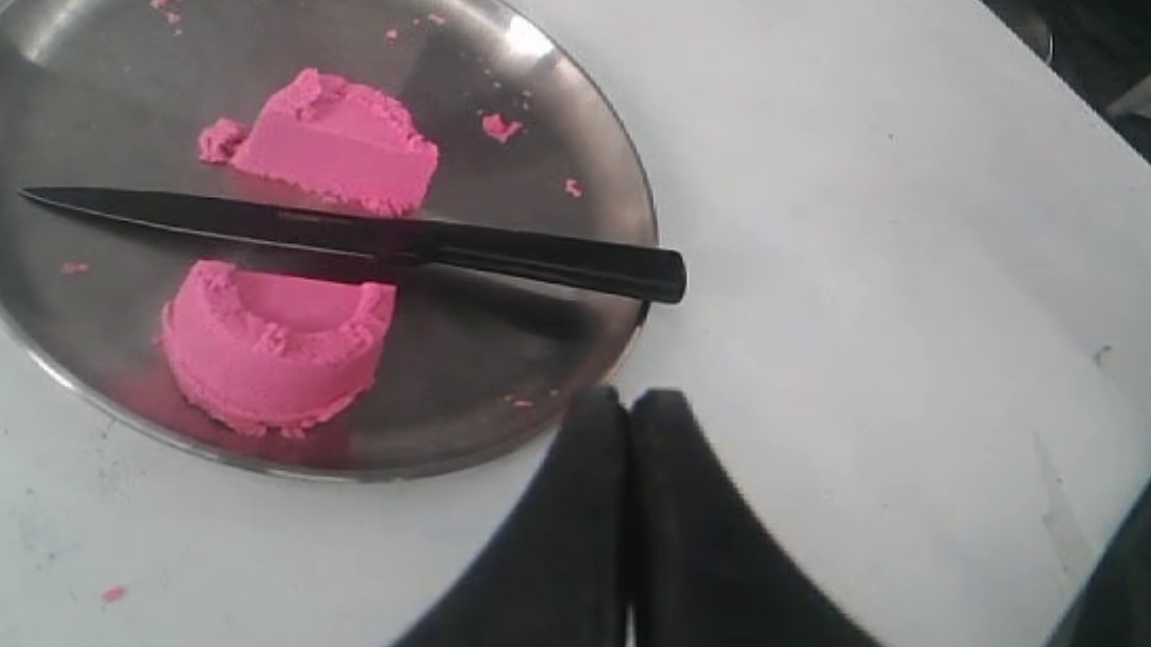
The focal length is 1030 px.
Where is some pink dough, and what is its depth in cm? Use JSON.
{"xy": [267, 351], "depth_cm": 31.0}
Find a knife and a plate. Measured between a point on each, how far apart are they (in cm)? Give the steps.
Knife: at (347, 246), depth ≈ 36.9 cm
Plate: at (89, 78), depth ≈ 38.4 cm
Gap in the image plane ≈ 11.6 cm
Depth gap = 38.4 − 36.9 = 1.5 cm
Total distance = √(gap in the image plane² + depth gap²) = √(11.6² + 1.5²) = 11.7 cm
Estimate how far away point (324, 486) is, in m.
0.329
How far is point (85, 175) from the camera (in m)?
0.359
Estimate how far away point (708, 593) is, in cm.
7.6
